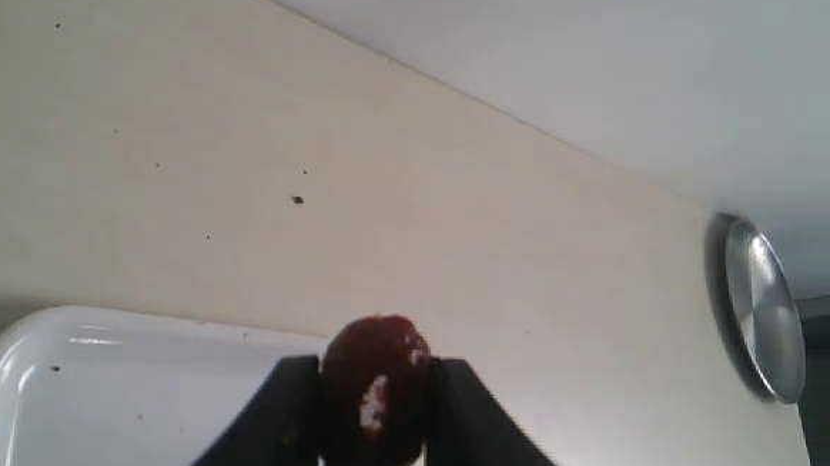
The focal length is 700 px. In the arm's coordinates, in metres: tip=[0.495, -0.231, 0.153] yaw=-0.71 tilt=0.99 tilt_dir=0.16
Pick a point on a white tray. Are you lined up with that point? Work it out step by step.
White tray: pixel (96, 404)
Where the gripper would land, going straight down: (18, 437)
Gap right in the image ≈ 0.024 m
Gap up in the image ≈ 0.012 m
Image right, in the arm's axes = (cos(yaw), sin(yaw)) = (cos(-0.71), sin(-0.71)) = (0.758, -0.652)
Image up, in the arm's axes = (-sin(yaw), cos(yaw)) = (0.652, 0.758)
Move = gap right × image right + gap up × image up = 0.024 × (0.758, -0.652) + 0.012 × (0.652, 0.758) = (0.026, -0.007) m
Target = tip + move = (0.495, -0.231) + (0.026, -0.007) = (0.521, -0.238) m
Length of the move = √(0.026² + (-0.007)²) = 0.027 m
Lined up (within 0.02 m)? 0.027 ≥ 0.02, so no
